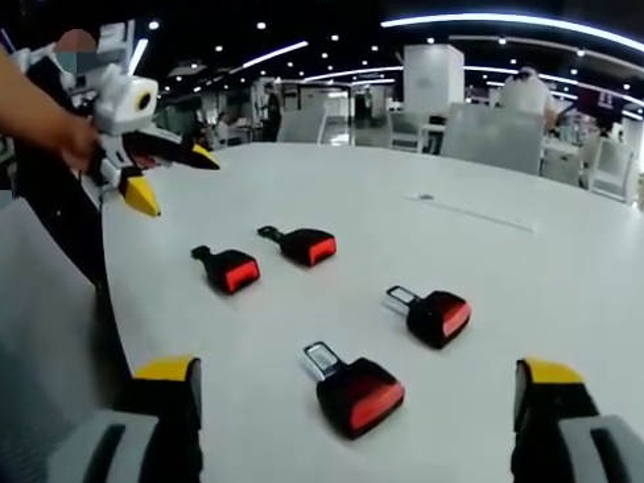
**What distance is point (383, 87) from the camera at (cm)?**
564.6 cm.

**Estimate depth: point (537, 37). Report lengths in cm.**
283.1 cm.

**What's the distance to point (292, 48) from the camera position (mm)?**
5042 mm.

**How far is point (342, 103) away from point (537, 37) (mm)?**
4668 mm.

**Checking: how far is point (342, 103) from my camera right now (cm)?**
600.1 cm.

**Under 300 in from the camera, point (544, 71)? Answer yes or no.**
Yes.

